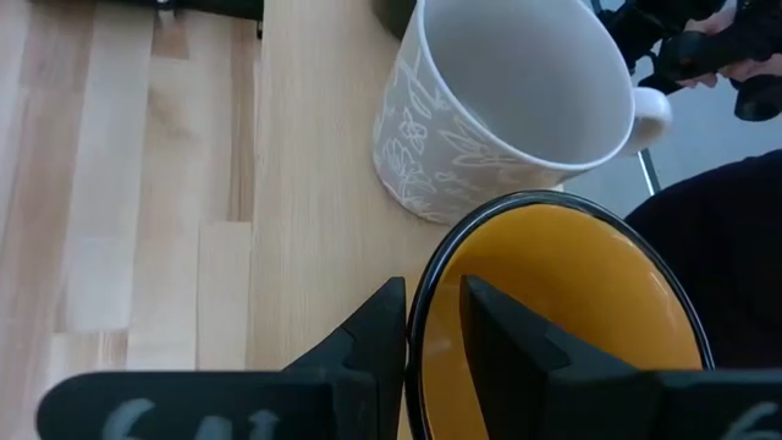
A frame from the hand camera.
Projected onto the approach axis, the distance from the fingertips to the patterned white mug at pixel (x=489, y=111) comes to 4.9 in.
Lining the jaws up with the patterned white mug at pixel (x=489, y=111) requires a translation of 1.6 in right and 1.6 in up.
